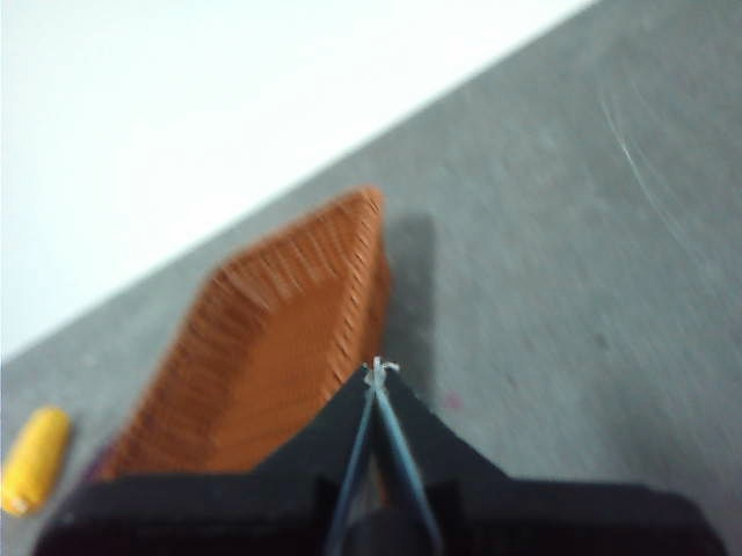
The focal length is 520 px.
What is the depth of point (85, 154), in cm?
72.9
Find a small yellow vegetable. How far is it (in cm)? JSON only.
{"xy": [35, 460], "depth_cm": 51.4}
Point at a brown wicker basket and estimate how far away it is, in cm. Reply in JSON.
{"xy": [269, 349], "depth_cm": 44.1}
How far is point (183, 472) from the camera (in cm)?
34.3
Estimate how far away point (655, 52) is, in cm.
48.6
